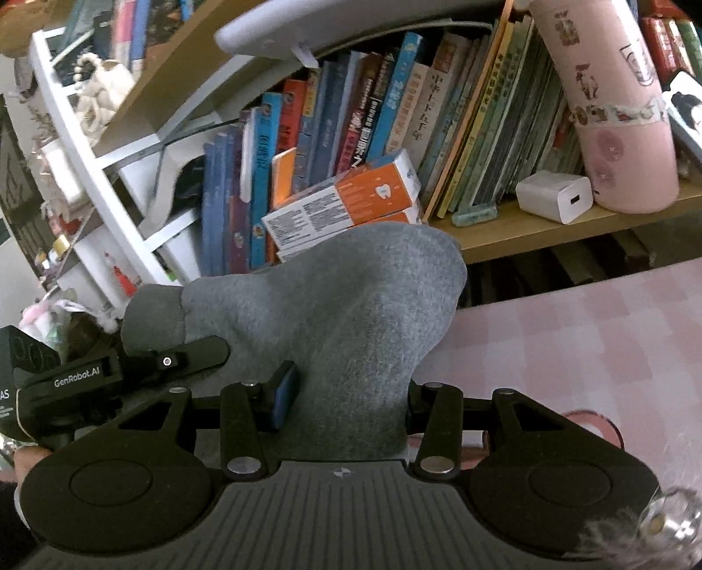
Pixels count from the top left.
point (197, 220) distance to camera (m) ... 0.492
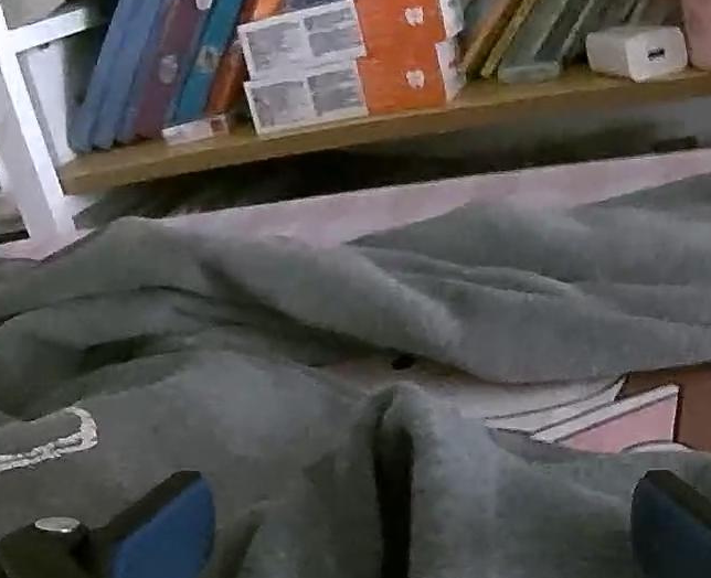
the garment located at (248, 327) distance to camera (m) ... 0.304
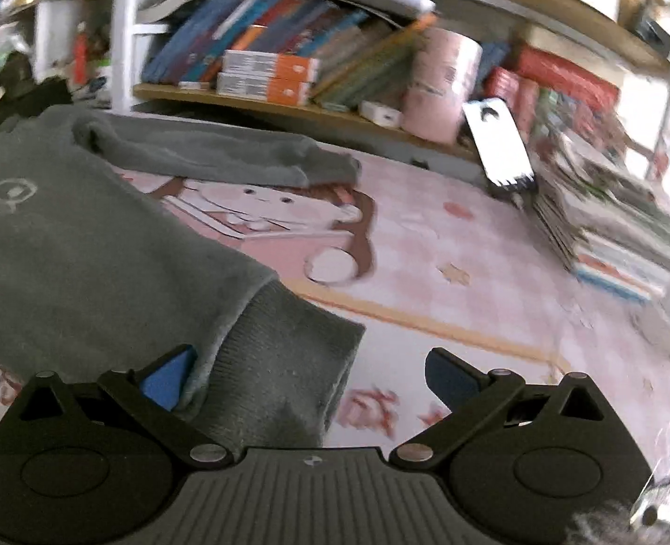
the bookshelf located at (303, 61) distance to camera (m) ... 0.456
